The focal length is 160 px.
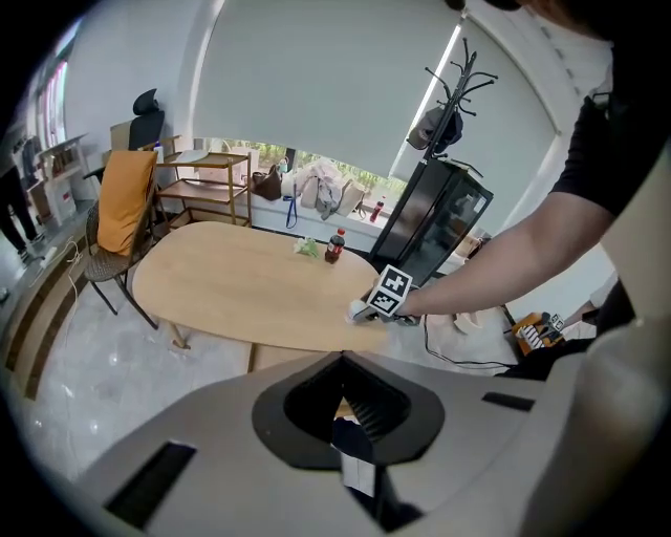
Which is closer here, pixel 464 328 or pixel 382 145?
pixel 382 145

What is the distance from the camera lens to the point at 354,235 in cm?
137.9

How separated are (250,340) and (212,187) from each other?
1186 millimetres

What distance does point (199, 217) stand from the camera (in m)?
1.108

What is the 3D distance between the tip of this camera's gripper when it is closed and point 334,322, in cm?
39.7

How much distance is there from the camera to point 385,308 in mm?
364

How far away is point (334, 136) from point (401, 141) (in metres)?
0.519

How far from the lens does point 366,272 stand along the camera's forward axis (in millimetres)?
720

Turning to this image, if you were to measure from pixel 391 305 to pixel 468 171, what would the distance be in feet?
3.237

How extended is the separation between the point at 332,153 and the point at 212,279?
119.2cm

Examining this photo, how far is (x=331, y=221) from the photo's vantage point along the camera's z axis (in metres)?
1.274

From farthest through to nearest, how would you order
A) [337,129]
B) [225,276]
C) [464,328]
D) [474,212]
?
[464,328]
[337,129]
[474,212]
[225,276]

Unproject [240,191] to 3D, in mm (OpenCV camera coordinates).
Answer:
(-654, -522, 897)

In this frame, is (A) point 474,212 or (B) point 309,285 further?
(A) point 474,212

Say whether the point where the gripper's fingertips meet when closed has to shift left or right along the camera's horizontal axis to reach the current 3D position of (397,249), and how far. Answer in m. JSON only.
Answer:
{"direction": "right", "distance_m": 0.418}

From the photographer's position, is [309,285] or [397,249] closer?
[309,285]

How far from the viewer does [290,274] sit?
1.869ft

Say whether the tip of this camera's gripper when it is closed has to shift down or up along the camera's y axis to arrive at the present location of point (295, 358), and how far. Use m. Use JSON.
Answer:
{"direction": "down", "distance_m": 0.239}

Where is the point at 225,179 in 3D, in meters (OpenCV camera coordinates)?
(-0.896, -0.714, 1.004)

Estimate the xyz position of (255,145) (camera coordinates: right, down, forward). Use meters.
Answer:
(-0.807, -1.206, 1.196)

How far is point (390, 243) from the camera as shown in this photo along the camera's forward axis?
42.74 inches

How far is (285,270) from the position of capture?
577mm

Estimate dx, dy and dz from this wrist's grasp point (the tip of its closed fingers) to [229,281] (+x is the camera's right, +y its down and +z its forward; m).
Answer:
(-0.369, -0.013, 0.350)

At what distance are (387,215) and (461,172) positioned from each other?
87.1 cm

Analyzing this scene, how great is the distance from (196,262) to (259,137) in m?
1.114

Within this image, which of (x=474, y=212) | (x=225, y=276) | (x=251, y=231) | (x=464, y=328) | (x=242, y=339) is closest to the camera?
(x=242, y=339)

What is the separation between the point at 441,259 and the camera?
1.073 metres
